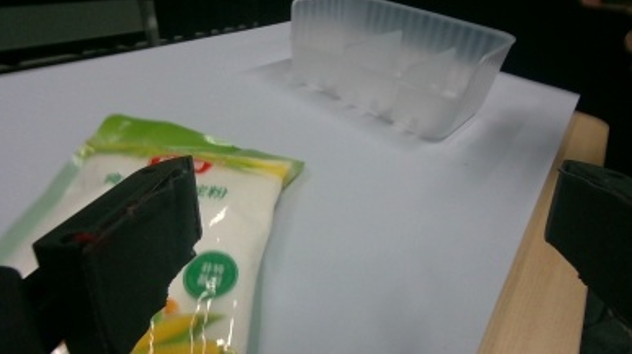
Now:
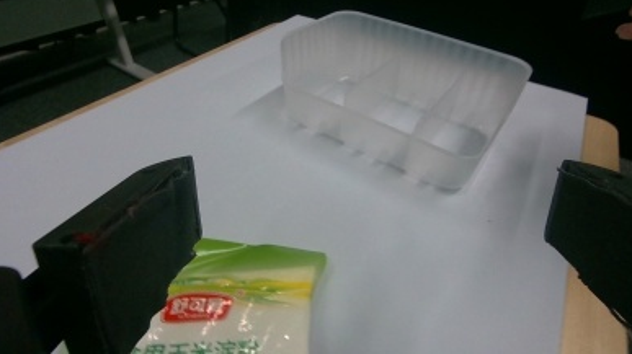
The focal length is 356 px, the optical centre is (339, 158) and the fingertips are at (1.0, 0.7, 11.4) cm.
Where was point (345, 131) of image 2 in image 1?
[341, 85]
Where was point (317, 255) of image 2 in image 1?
[296, 161]
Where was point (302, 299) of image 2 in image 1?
[274, 176]
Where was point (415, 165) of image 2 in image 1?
[401, 114]
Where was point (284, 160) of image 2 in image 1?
[283, 105]
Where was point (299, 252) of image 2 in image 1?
[280, 156]
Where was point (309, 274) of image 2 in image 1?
[285, 165]
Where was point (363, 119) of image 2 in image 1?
[357, 69]
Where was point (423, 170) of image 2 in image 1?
[409, 118]
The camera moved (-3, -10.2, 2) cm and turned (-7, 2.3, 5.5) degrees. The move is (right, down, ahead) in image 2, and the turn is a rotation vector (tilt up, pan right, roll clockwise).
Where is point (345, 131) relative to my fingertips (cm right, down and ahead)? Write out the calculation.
In image 1: (341, 85)
Lens distortion: small
With the camera's turn undone = (341, 85) rotated by (7, -2.3, -5.5) degrees = (317, 39)
Shift in y = 39 - 131 = -92 px
Pixels from centre = 39 - 158 = -119 px
Depth = (focal length * move down - pixels from centre * move ahead) / shift = (356 * (-10.2) - (-119) * 2) / (-92) = (-3631.2 - (-238)) / (-92) = -3393.2 / (-92) = 36.9 cm
Right of the camera = (x - centre x) * depth / focal length = (345 - 339) * 36.9 / 356 = 0.6 cm
Down from the camera = (y - centre y) * depth / focal length = (131 - 158) * 36.9 / 356 = -2.8 cm
Offset = (right, down, depth) - fingertips = (0.6, -2.8, 36.9) - (1.0, 0.7, 11.4) = (-0.4, -3.5, 25.5) cm
Between the fingers? no
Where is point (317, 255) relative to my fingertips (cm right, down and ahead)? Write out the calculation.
In image 1: (296, 161)
Lens distortion: small
With the camera's turn undone = (296, 161) rotated by (7, -2.3, -5.5) degrees = (280, 122)
Shift in y = 122 - 255 = -133 px
Pixels from centre = 122 - 158 = -36 px
Depth = (focal length * move down - pixels from centre * move ahead) / shift = (356 * (-10.2) - (-36) * 2) / (-133) = (-3631.2 - (-72)) / (-133) = -3559.2 / (-133) = 26.8 cm
Right of the camera = (x - centre x) * depth / focal length = (317 - 339) * 26.8 / 356 = -1.7 cm
Down from the camera = (y - centre y) * depth / focal length = (255 - 158) * 26.8 / 356 = 7.3 cm
Offset = (right, down, depth) - fingertips = (-1.7, 7.3, 26.8) - (1.0, 0.7, 11.4) = (-2.7, 6.6, 15.4) cm
Between the fingers? no
